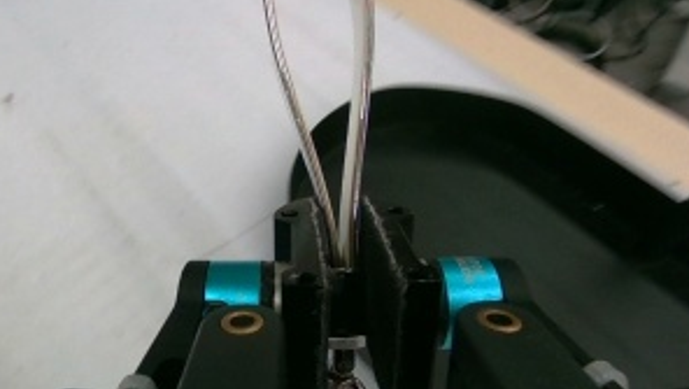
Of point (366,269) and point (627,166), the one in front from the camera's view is point (366,269).
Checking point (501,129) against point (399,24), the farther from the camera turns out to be point (399,24).
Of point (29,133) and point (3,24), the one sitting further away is point (3,24).
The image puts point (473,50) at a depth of 38 cm.
